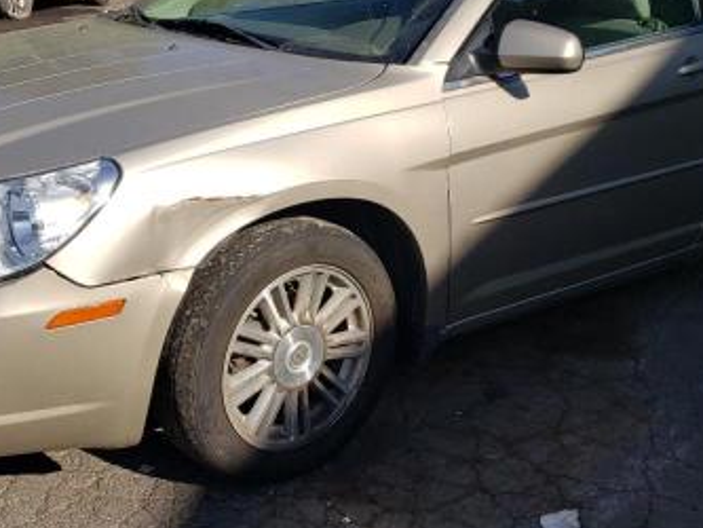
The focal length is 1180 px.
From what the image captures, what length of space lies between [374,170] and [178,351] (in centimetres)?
76

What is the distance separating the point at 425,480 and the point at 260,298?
75cm

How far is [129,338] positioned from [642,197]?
208cm

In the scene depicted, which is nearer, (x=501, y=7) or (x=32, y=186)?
(x=32, y=186)

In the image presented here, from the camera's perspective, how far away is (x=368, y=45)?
3.69 m

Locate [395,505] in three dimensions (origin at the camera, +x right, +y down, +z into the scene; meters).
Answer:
(0.12, 0.66, 3.29)

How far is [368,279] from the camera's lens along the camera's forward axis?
339 centimetres

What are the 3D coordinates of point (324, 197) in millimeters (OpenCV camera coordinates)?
(-75, -183, 3220)

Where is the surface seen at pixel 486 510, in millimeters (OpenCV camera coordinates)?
(372, 674, 3278)

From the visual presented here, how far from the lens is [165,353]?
10.0 feet

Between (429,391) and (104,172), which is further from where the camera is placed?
(429,391)

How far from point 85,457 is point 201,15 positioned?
5.33ft

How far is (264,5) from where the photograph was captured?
4.16m

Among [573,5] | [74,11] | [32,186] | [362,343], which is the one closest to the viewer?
[32,186]

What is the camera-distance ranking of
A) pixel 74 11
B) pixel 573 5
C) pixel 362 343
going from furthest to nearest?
pixel 74 11 → pixel 573 5 → pixel 362 343

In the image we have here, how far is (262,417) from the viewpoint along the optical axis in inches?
129

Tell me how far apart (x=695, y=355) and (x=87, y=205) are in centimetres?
248

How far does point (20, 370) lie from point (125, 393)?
282 millimetres

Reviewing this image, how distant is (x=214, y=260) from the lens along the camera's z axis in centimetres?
307

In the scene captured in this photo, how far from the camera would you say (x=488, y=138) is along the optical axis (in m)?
3.62

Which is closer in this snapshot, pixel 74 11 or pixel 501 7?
pixel 501 7

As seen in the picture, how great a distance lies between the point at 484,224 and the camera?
367 centimetres

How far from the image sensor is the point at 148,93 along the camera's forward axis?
10.9 feet
